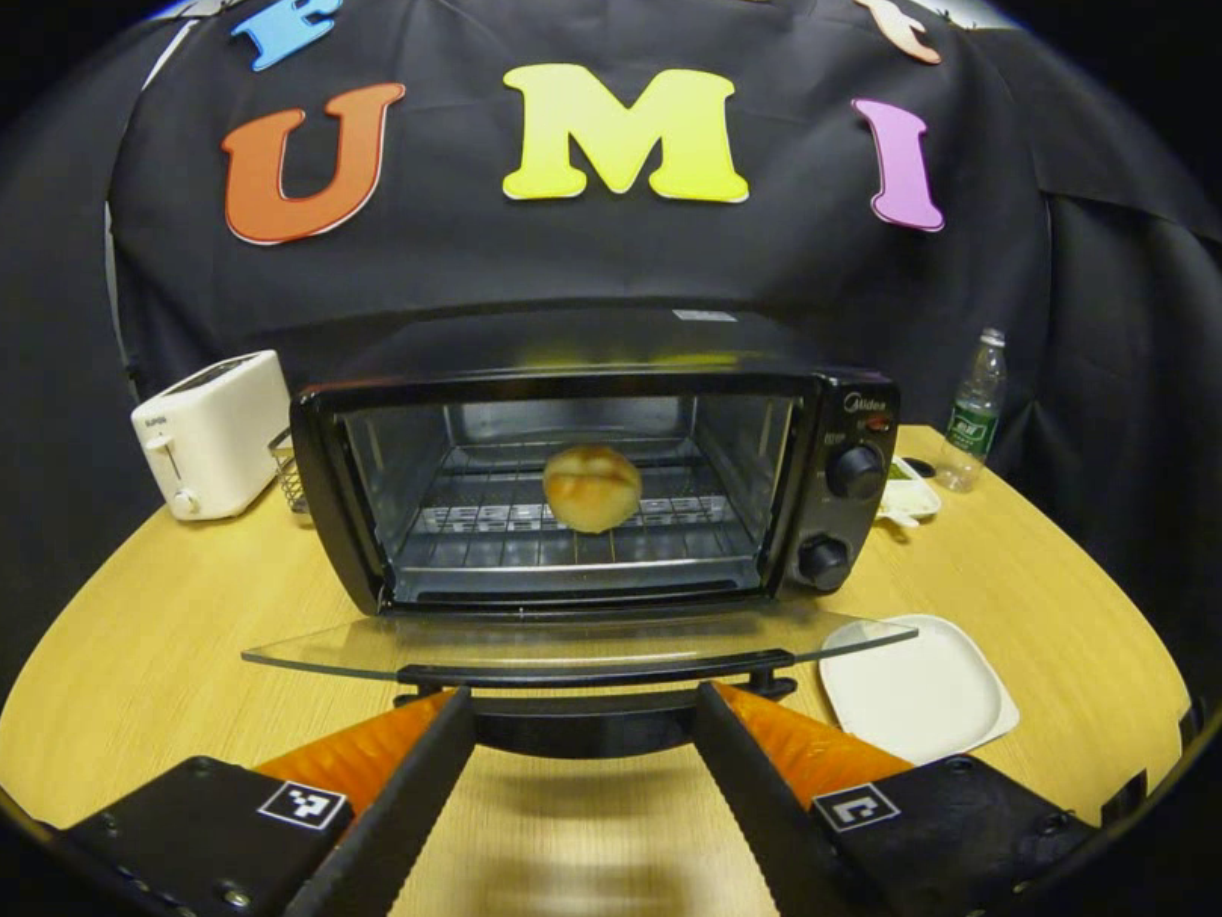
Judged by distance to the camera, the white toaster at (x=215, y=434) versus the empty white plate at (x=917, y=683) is farther.
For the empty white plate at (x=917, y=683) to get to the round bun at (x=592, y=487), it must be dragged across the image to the left.
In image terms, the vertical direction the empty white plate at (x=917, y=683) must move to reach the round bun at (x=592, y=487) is up.
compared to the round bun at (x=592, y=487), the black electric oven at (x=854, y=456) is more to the right in this shot.
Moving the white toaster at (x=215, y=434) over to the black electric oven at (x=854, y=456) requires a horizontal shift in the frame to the right.
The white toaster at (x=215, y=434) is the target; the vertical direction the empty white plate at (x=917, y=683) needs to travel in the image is up.
